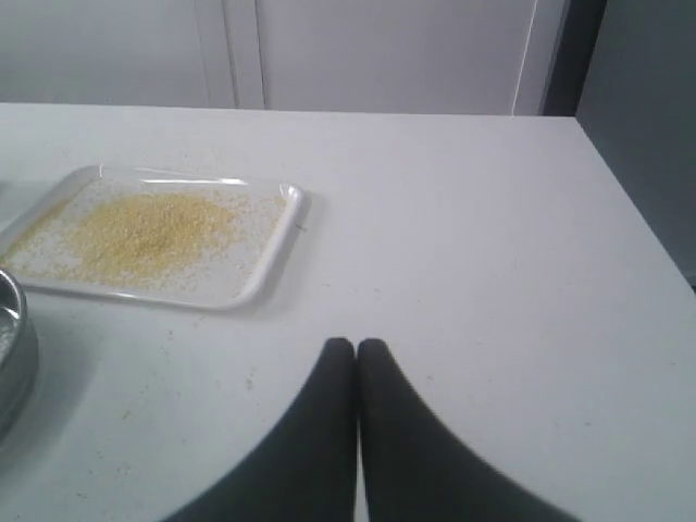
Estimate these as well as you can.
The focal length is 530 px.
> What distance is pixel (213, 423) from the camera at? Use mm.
342
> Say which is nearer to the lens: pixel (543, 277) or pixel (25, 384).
pixel (25, 384)
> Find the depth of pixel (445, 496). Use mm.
64
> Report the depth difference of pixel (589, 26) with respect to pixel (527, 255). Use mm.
281
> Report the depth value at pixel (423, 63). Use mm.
849
